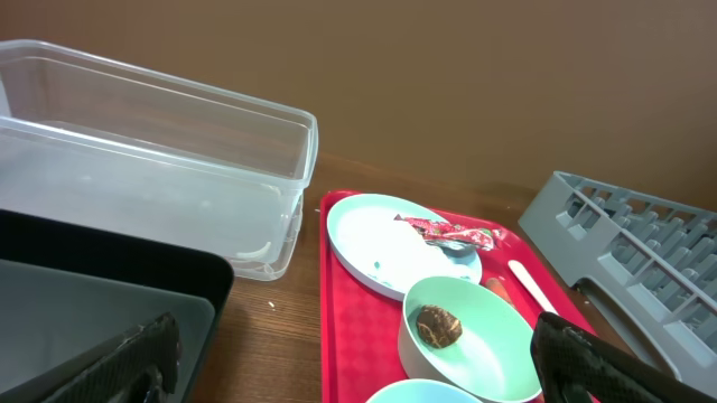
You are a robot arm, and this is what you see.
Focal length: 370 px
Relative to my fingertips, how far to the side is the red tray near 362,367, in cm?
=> 0.3 cm to the right.
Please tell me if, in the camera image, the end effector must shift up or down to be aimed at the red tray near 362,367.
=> Down.
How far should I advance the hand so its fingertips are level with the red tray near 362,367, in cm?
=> 12.7 cm.
